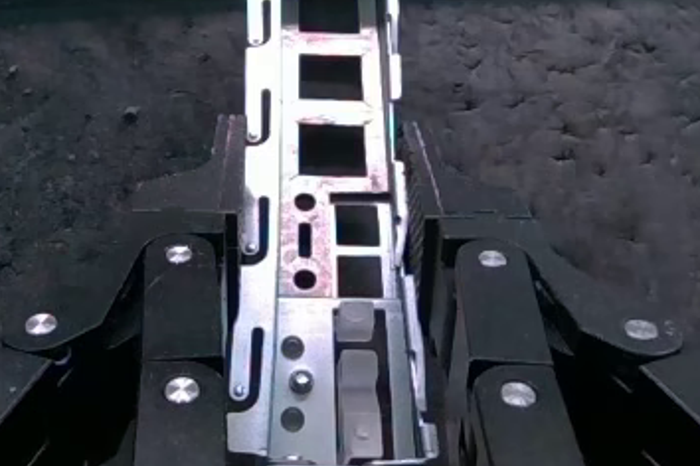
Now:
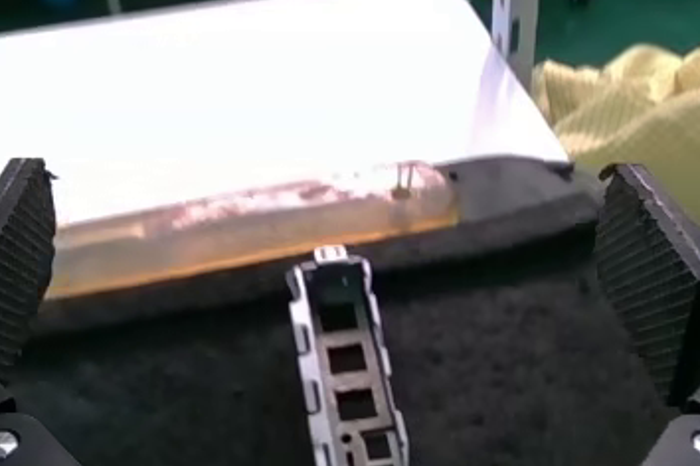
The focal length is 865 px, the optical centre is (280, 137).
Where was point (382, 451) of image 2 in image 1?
[364, 232]
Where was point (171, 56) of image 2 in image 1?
out of view
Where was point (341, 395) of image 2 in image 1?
[309, 132]
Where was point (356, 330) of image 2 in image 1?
[355, 35]
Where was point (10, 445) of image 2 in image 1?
on the gripper
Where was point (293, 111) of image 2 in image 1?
out of view
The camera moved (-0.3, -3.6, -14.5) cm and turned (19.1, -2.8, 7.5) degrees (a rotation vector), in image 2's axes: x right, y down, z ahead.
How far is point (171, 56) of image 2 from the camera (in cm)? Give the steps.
Match in image 1: out of view, so can't triangulate
Estimated depth: about 56.3 cm
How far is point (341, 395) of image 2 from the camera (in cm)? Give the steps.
Match in image 1: (309, 132)
Lens distortion: small
With the camera's turn undone = (309, 132) rotated by (-19.1, 2.8, -7.5) degrees = (373, 424)
Parallax in x = 373 - 341 = 32 px
Pixels from centre = 373 - 280 = 93 px
Depth = (focal length * move right - pixels from centre * move ahead) / parallax = (865 * (-0.3) - 93 * (-14.5)) / 32 = (-259.5 - (-1348.5)) / 32 = 1089 / 32 = 34.0 cm
